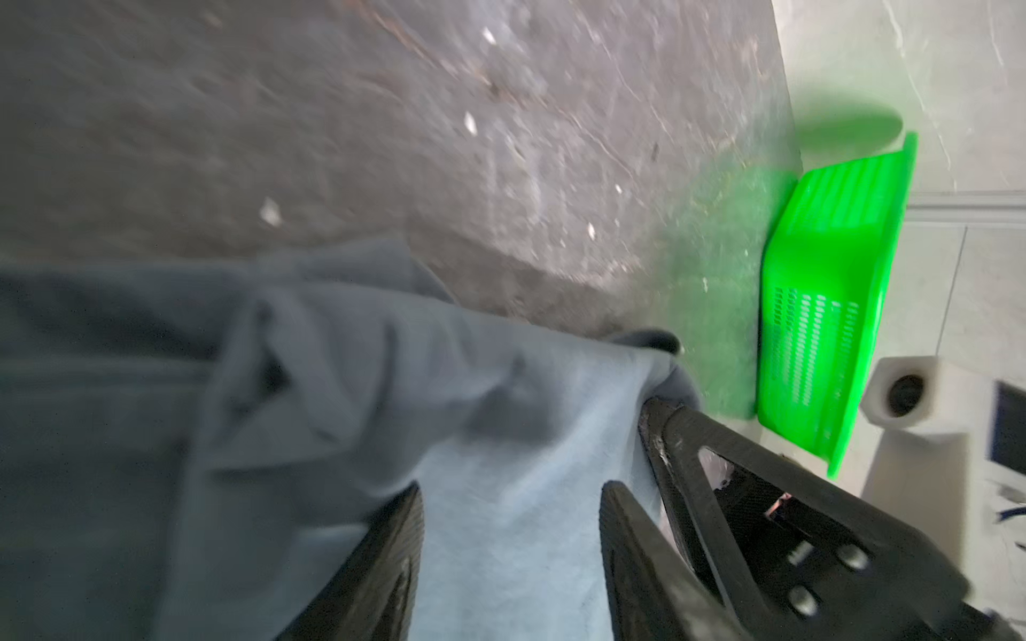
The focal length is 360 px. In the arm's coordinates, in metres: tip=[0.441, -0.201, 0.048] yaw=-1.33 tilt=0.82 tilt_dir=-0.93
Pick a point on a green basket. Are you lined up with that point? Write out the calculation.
Green basket: pixel (831, 243)
Going straight down, the gripper lands at: (451, 470)
Error right in the picture ~ 0.405 m
Error up in the picture ~ 0.060 m
Picture right, in the arm's axes = (cos(yaw), sin(yaw)) = (cos(-1.33), sin(-1.33)) = (0.238, -0.971)
Picture up, in the arm's axes = (-sin(yaw), cos(yaw)) = (0.971, 0.238)
Move = error right * picture right + error up * picture up = 0.405 * (0.238, -0.971) + 0.060 * (0.971, 0.238) = (0.155, -0.379) m
New position = tip + move = (0.441, -0.201) + (0.155, -0.379) = (0.596, -0.580) m
Length of the move = sqrt(0.155**2 + (-0.379)**2) = 0.409 m
Lined up (within 0.02 m)? 0.409 >= 0.02, so no
